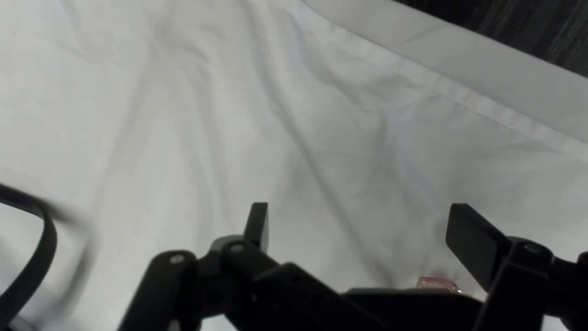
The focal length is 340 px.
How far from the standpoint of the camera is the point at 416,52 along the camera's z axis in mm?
225

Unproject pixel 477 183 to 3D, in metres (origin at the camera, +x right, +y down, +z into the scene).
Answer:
(0.127, 0.011, 0.235)

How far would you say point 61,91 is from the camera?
25.0 centimetres

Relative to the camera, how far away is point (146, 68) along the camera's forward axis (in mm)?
242

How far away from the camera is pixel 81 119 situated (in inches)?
9.96

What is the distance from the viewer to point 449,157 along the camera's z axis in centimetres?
23.3

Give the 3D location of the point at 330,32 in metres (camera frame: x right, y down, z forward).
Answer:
(0.023, -0.090, 0.226)

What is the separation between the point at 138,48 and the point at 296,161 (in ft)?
0.45

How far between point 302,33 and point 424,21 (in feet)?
0.26

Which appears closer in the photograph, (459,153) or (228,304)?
(228,304)

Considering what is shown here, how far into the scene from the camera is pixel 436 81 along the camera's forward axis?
0.23 metres

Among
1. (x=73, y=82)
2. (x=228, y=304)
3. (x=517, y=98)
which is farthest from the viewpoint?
(x=73, y=82)

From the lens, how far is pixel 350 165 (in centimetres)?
24.1

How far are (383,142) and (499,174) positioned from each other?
0.08 m

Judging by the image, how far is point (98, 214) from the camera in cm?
26.5

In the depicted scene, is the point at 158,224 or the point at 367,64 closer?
the point at 367,64

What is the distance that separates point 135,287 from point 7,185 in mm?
128
